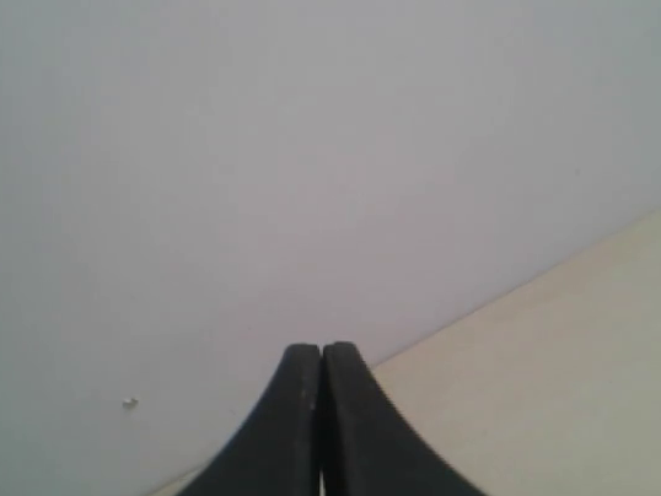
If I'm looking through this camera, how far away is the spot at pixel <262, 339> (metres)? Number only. 0.649
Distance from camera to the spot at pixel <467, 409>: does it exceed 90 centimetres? no
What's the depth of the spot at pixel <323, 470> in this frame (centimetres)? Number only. 10.6
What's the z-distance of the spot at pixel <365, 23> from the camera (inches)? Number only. 19.1
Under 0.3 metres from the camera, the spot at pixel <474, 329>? no
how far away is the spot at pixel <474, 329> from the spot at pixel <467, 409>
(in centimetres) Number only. 9.9
